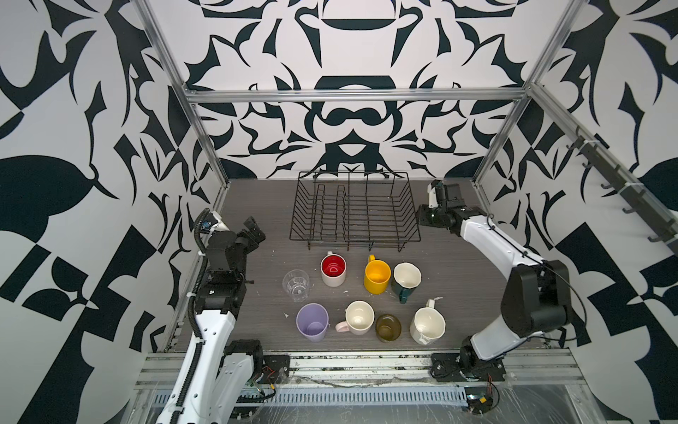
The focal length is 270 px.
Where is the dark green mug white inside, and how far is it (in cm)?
(406, 275), 85.9 cm
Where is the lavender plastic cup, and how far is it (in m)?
(312, 318), 0.729 m
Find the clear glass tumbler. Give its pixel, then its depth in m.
(296, 284), 0.910 m
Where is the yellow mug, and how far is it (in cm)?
(377, 274), 91.4 cm
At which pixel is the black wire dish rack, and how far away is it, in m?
(348, 207), 1.103 m
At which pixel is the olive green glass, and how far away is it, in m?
(388, 327), 0.823 m
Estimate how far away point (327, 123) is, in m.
1.067
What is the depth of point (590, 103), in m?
0.723
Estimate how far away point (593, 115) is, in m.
0.713
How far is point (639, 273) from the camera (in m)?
0.600
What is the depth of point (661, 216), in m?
0.538
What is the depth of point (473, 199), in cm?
121.2
